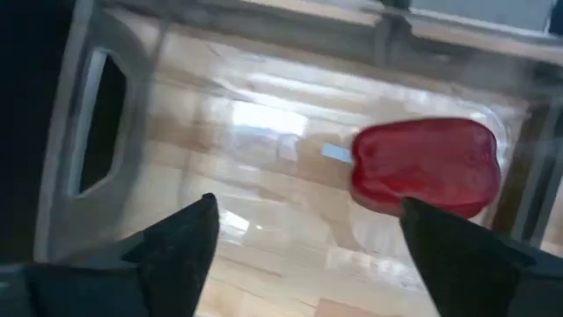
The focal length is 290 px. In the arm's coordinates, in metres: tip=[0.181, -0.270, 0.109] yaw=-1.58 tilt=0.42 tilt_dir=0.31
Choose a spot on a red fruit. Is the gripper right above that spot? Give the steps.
Red fruit: at (426, 167)
Going straight down, the gripper lands at: (316, 188)
Error right in the picture: about 0.066 m
Error up in the picture: about 0.016 m
Picture right, in the arm's axes = (cos(yaw), sin(yaw)) = (cos(-1.58), sin(-1.58)) = (-0.009, -1.000)
Picture up, in the arm's axes = (-sin(yaw), cos(yaw)) = (1.000, -0.009)
Move = error right * picture right + error up * picture up = 0.066 * (-0.009, -1.000) + 0.016 * (1.000, -0.009) = (0.015, -0.066) m
New position = tip + move = (0.181, -0.270) + (0.015, -0.066) = (0.196, -0.336) m
Length of the move = sqrt(0.015^2 + (-0.066)^2) = 0.068 m
Lined up (within 0.02 m)? 0.068 >= 0.02, so no
